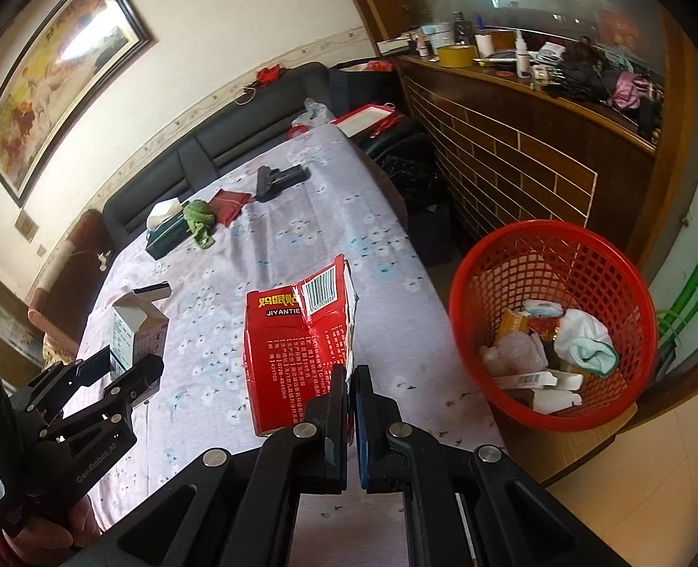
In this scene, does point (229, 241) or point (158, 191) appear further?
point (158, 191)

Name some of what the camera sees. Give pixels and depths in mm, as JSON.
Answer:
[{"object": "flattened red box", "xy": [298, 343], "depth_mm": 134}]

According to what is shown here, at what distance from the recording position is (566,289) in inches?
10.82

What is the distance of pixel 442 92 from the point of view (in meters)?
0.67

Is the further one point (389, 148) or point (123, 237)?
point (123, 237)

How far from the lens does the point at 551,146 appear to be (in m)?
0.41

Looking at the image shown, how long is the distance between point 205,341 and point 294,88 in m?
1.45

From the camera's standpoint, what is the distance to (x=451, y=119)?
71.9 cm

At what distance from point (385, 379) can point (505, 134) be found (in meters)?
0.60

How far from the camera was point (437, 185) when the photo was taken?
1014 millimetres

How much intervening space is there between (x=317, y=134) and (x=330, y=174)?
0.25 m

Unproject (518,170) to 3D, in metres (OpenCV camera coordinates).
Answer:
(0.398, -0.270, 0.555)

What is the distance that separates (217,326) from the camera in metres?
0.38

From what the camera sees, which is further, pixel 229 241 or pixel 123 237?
pixel 123 237

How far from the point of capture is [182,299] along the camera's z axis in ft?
1.49

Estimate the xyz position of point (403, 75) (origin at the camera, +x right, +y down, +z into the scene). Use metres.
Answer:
(0.241, -0.920, 1.008)

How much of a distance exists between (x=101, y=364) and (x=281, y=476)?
0.20m

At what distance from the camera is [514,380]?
0.22 metres
